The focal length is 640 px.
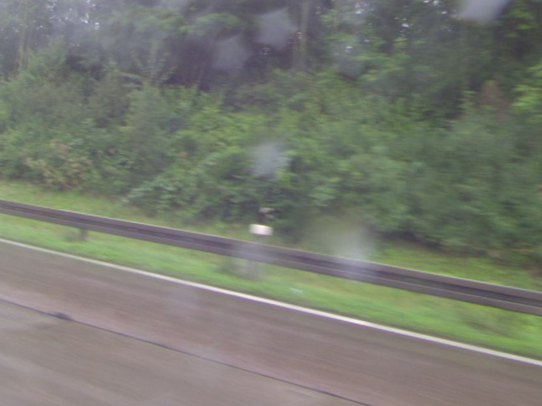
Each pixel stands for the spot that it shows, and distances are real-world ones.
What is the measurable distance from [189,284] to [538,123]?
418 inches

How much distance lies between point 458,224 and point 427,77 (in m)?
6.38

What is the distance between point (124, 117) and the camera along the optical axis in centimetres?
2147

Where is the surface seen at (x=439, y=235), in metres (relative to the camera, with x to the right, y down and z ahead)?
(3.63, 0.66, 14.41)

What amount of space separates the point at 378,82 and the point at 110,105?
9.07 m

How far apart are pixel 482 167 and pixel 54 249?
31.4 ft

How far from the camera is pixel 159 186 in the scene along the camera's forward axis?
17716 millimetres

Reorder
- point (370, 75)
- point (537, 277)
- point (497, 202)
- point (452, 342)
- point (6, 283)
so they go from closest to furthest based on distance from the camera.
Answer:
1. point (6, 283)
2. point (452, 342)
3. point (537, 277)
4. point (497, 202)
5. point (370, 75)

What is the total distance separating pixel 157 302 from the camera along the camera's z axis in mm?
8279

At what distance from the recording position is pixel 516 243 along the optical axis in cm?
1403

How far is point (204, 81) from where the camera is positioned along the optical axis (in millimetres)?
25181

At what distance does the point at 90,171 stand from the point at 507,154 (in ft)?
39.3

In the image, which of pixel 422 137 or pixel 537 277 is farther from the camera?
pixel 422 137

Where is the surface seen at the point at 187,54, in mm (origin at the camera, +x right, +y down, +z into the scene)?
(-3310, -5634, 24900)

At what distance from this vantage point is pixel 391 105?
17.9m

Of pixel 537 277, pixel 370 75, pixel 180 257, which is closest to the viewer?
pixel 180 257

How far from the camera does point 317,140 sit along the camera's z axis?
649 inches

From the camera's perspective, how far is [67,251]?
12188mm

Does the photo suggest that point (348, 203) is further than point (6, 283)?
Yes

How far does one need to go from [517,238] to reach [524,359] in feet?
20.0

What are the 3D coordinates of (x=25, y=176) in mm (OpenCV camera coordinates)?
(-8110, -836, 20421)

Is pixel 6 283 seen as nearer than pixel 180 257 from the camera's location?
Yes

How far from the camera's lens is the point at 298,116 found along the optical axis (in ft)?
61.2
